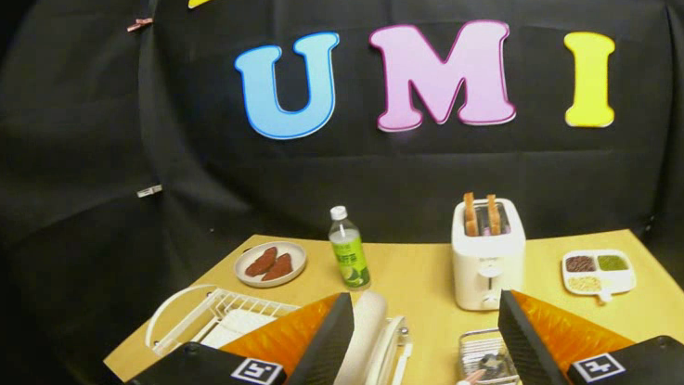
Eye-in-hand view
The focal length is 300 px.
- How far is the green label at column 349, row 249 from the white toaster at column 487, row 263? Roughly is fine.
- 25 centimeters.
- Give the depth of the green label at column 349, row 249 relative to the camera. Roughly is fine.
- 55 centimeters.
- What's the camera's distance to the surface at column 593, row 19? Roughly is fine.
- 46 centimeters.
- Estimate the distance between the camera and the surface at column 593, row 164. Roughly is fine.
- 60 centimeters.
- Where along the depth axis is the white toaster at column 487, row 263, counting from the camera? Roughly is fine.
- 41 centimeters.
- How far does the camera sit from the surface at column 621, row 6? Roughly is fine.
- 41 centimeters.
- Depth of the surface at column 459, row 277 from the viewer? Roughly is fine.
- 45 centimeters.
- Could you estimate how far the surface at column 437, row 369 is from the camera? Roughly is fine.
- 37 centimeters.
